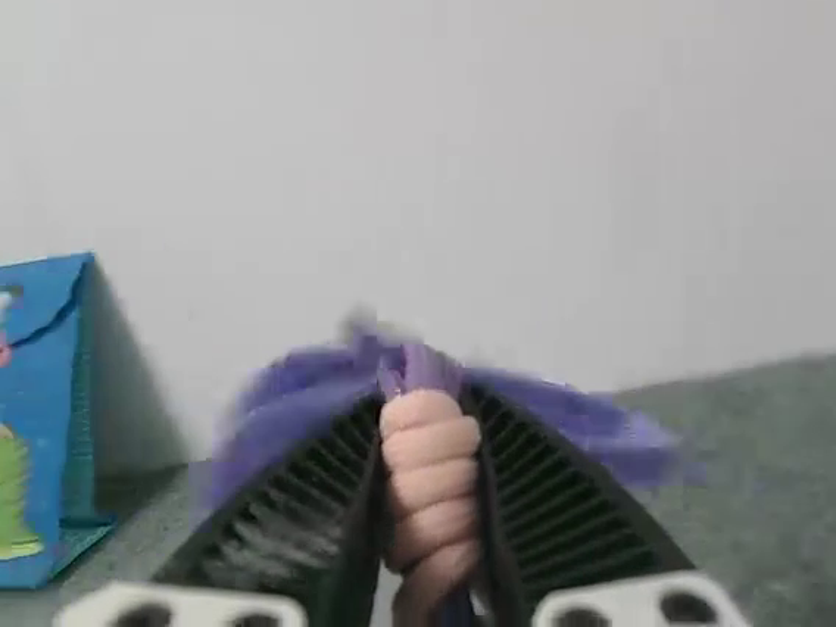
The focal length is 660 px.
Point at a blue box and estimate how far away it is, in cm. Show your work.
Pixel: (37, 408)
Endpoints: (56, 258), (56, 574)
Size in the image = 574 - 258 = 316 px
Physical size ≈ 25.0 cm
Distance = focal length * physical size / size in the image = 660 * 25.0 / 316 = 52.2 cm
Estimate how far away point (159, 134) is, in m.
0.518
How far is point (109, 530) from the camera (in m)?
0.556
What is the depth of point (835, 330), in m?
0.456
